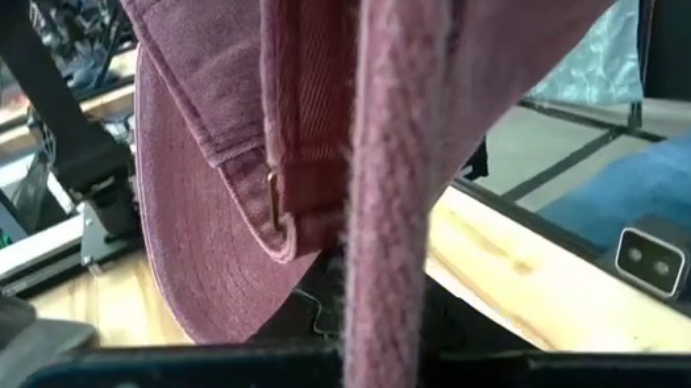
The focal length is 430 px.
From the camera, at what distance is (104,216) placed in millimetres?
556

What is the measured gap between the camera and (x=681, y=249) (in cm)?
29.5

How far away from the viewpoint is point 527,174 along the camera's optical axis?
1.96 meters

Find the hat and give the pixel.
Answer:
(220, 200)

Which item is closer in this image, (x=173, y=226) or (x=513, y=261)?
(x=173, y=226)

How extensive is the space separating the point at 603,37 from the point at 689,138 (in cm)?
179.2

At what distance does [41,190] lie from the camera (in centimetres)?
180.8

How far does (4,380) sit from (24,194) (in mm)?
1608

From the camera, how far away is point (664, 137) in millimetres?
1930

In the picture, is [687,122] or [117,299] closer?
[117,299]

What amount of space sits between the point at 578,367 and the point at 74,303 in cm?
60.1

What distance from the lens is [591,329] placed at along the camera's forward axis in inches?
12.55

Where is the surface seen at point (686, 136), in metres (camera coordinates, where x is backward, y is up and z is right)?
(-0.604, 0.082, 0.478)

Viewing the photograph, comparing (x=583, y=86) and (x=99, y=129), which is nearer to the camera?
(x=99, y=129)

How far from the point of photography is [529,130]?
2291 mm

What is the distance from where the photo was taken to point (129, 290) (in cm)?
50.4

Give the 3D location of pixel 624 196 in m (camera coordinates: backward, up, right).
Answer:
(-0.560, -0.003, 0.363)

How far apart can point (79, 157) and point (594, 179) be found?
680 mm
